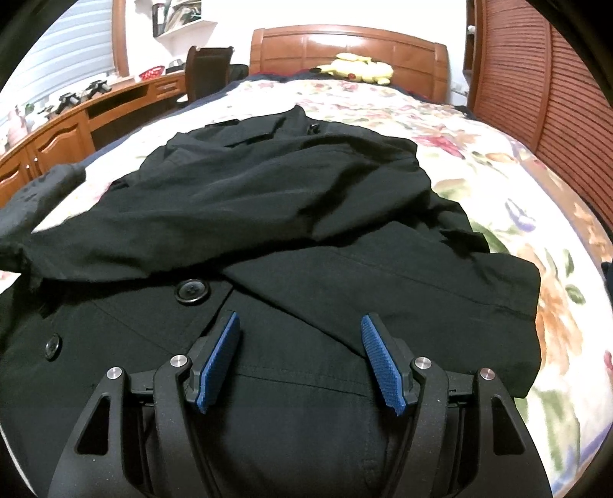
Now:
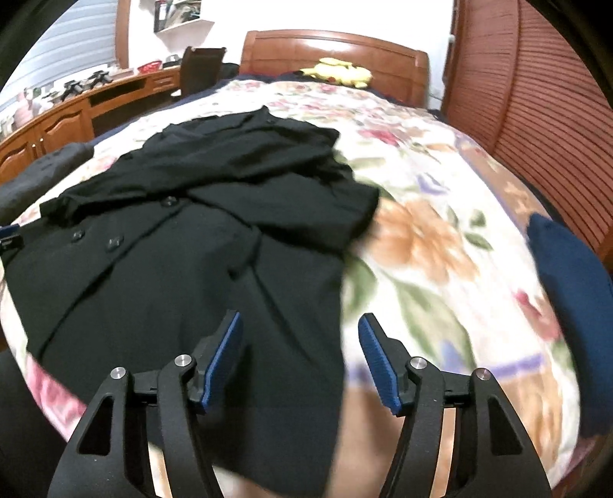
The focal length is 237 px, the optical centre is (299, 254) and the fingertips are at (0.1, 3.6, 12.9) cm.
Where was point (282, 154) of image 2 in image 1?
[368, 186]
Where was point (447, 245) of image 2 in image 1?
[559, 311]
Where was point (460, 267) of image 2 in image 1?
[573, 342]
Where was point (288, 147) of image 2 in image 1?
[370, 172]
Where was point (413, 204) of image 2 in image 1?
[524, 255]
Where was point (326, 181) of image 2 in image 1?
[460, 248]
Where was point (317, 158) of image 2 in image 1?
[422, 194]
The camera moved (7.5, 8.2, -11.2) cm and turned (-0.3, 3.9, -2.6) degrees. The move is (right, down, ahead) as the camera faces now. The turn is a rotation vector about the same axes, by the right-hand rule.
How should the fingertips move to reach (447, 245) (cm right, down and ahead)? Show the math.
Match in image 1: (559, 311)
Lens distortion: too large to triangulate
Depth: about 24.8 cm
Right of the camera: about 18.1 cm
Down from the camera: about -1.1 cm
Offset = (right, down, depth) - fingertips = (18.1, -1.1, 24.8) - (0.1, 3.6, 12.9) = (18.0, -4.7, 11.9) cm
Between the fingers? no
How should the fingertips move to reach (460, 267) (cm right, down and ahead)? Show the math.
Match in image 1: (573, 342)
Lens distortion: too large to triangulate
Depth: about 22.0 cm
Right of the camera: about 18.1 cm
Down from the camera: about 1.6 cm
Offset = (right, down, depth) - fingertips = (18.1, 1.6, 22.0) - (0.1, 3.6, 12.9) = (18.0, -2.0, 9.1) cm
Between the fingers? no
